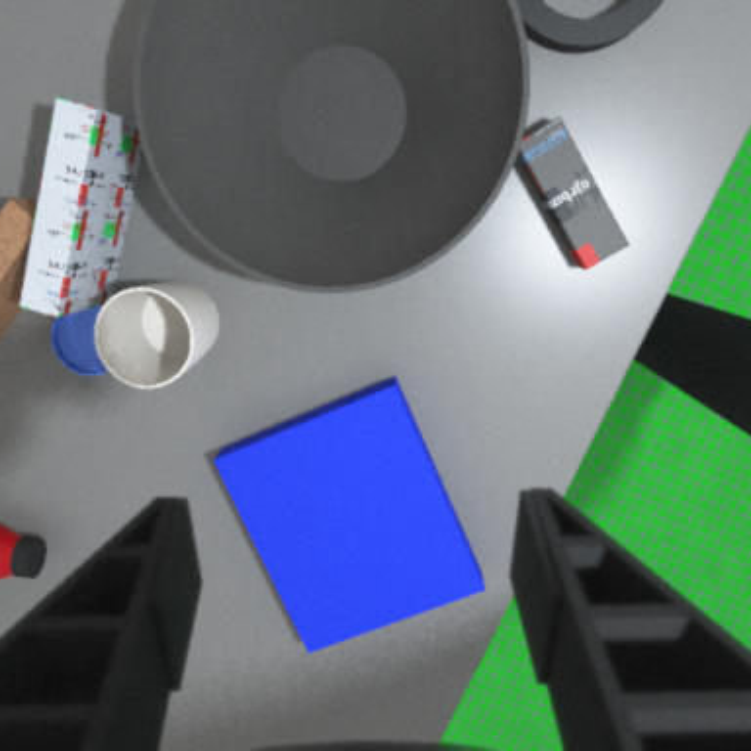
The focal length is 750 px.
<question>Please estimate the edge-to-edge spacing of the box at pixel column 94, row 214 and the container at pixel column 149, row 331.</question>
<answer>2.0 centimetres</answer>
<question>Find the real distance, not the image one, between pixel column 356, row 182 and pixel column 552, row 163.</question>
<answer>12.6 centimetres</answer>
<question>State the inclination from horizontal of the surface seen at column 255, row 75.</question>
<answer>49 degrees</answer>
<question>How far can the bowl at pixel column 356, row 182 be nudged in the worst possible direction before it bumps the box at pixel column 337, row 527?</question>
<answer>9.0 centimetres</answer>
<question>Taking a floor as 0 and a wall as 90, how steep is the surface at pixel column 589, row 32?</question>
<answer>0 degrees</answer>
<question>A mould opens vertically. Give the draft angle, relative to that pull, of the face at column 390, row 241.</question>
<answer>35 degrees</answer>
